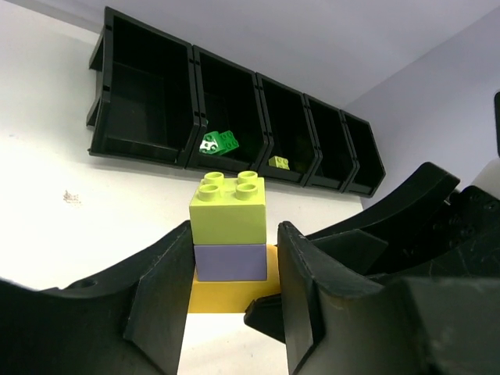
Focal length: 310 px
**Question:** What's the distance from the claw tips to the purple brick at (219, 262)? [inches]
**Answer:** 0.8in

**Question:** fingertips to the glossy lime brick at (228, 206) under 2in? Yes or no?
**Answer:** yes

